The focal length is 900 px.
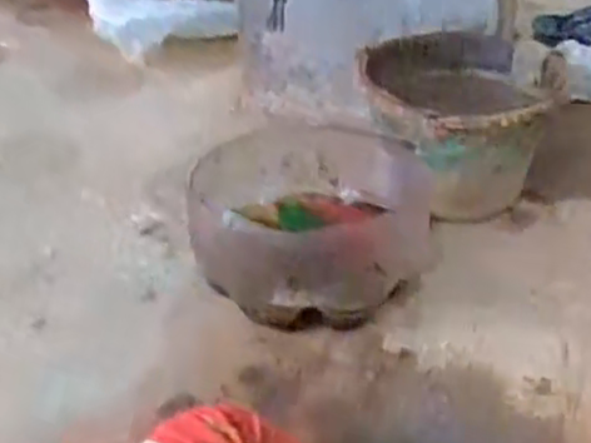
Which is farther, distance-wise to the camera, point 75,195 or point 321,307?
point 75,195

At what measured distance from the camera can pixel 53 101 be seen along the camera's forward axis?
1.409 meters

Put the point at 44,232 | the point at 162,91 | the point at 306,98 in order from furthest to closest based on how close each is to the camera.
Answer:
the point at 162,91 → the point at 306,98 → the point at 44,232

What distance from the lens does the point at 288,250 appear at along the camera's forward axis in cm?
87.0

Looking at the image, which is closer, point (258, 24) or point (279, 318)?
point (279, 318)

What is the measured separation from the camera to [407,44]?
1.085 metres

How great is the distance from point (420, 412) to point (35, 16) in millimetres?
1130

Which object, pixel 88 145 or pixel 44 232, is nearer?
pixel 44 232

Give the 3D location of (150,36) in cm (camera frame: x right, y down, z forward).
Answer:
(-24.3, -31.0, 152.5)

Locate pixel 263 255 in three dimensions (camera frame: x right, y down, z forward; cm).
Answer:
(-3.1, 3.3, 87.6)

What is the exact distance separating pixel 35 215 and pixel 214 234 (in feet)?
1.030

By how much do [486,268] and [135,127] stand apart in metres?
0.604

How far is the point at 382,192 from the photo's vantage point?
1036mm

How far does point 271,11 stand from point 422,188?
392 millimetres

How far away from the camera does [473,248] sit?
3.372 ft

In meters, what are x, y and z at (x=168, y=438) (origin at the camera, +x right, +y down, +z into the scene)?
(-0.095, 0.163, 0.680)

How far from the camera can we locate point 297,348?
34.51 inches

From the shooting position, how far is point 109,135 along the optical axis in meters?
1.354

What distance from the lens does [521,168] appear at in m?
1.014

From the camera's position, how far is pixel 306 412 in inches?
33.04

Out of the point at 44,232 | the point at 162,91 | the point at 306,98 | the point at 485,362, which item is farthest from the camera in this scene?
the point at 162,91

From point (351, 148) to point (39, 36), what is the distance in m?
0.797

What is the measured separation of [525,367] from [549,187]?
1.011 feet
